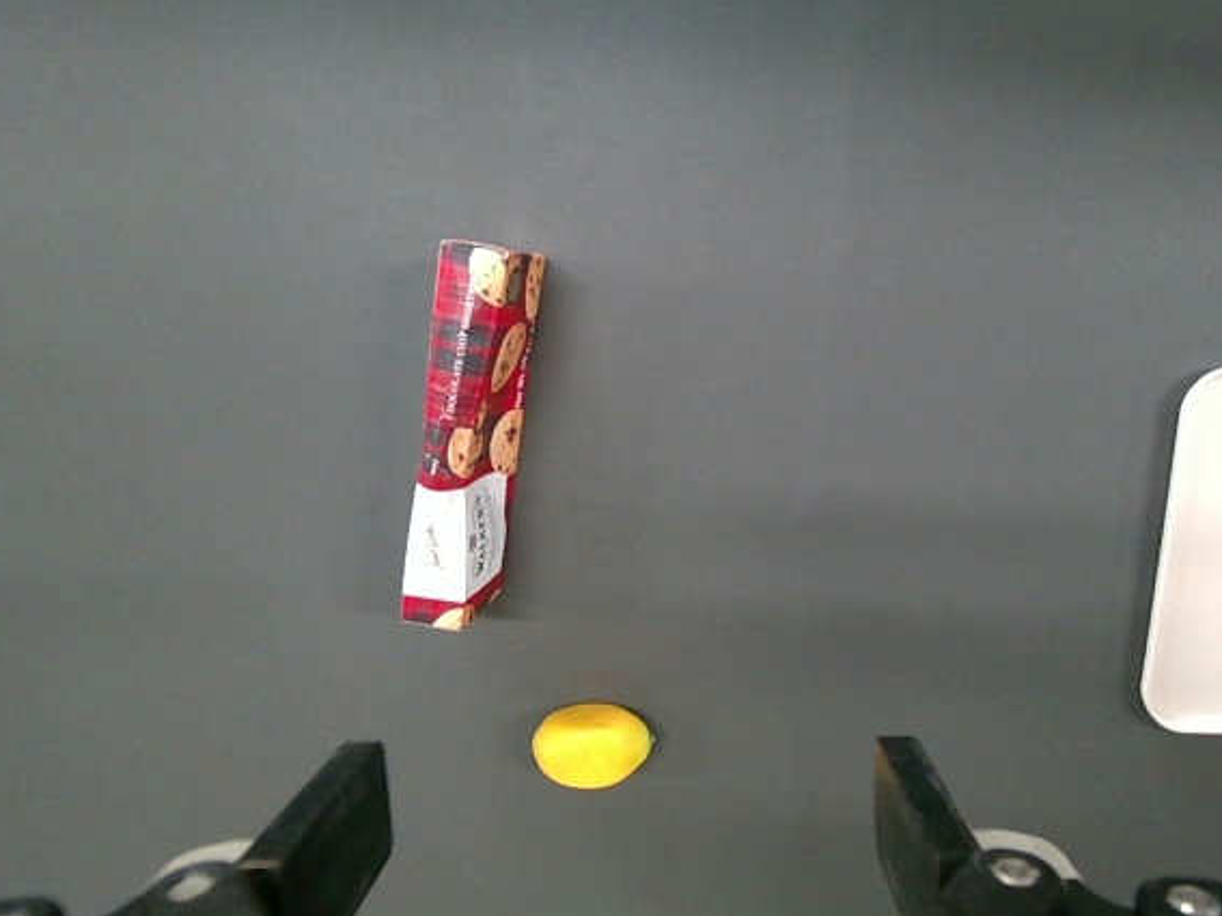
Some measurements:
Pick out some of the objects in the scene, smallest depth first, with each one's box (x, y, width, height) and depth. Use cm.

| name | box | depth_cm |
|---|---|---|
| red cookie box | [401, 239, 144, 390] | 47.1 |
| yellow lemon | [532, 703, 121, 86] | 56.5 |

